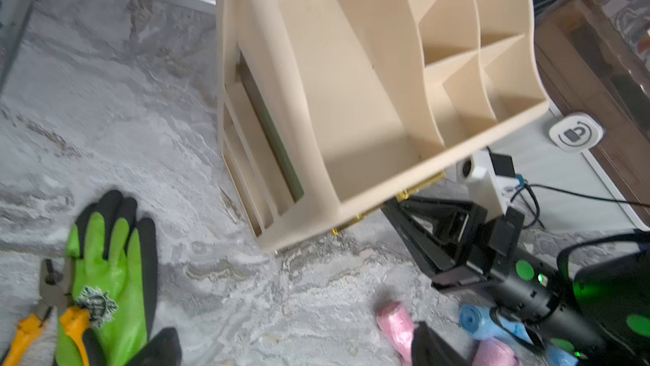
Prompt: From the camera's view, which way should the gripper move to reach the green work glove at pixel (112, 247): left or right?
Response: left

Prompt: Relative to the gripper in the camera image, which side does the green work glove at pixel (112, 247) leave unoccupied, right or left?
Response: right

